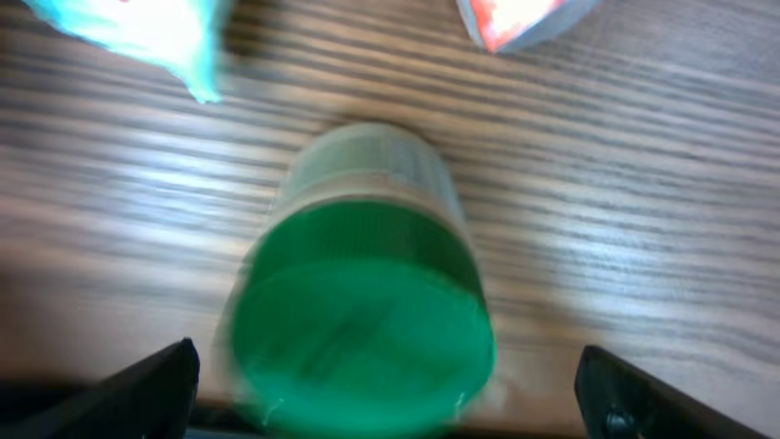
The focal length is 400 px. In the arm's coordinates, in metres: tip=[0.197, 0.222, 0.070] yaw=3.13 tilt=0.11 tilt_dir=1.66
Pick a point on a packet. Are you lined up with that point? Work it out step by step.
Packet: pixel (163, 32)
Where the gripper would land: (385, 363)
Error right in the image ≈ -0.057 m
Error up in the image ≈ 0.068 m
Image right, in the arm's axes = (cos(yaw), sin(yaw)) = (cos(3.13), sin(3.13)) = (-1.000, 0.012)
Image up, in the arm's axes = (-sin(yaw), cos(yaw)) = (-0.012, -1.000)
Move = error right × image right + error up × image up = -0.057 × (-1.000, 0.012) + 0.068 × (-0.012, -1.000) = (0.056, -0.069) m
New position = tip + move = (0.197, 0.222) + (0.056, -0.069) = (0.253, 0.153) m
Distance to move = √(0.056² + (-0.069)²) = 0.089 m
Lined up (within 0.02 m)? 0.089 ≥ 0.02, so no
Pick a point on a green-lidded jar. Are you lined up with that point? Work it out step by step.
Green-lidded jar: pixel (363, 345)
Where the gripper would land: (385, 363)
Error right in the image ≈ -0.005 m
Error up in the image ≈ 0.013 m
Image right, in the arm's axes = (cos(yaw), sin(yaw)) = (cos(3.13), sin(3.13)) = (-1.000, 0.012)
Image up, in the arm's axes = (-sin(yaw), cos(yaw)) = (-0.012, -1.000)
Move = error right × image right + error up × image up = -0.005 × (-1.000, 0.012) + 0.013 × (-0.012, -1.000) = (0.005, -0.013) m
New position = tip + move = (0.197, 0.222) + (0.005, -0.013) = (0.202, 0.209) m
Distance to move = √(0.005² + (-0.013)²) = 0.014 m
Lined up (within 0.02 m)? 0.014 < 0.02, so yes
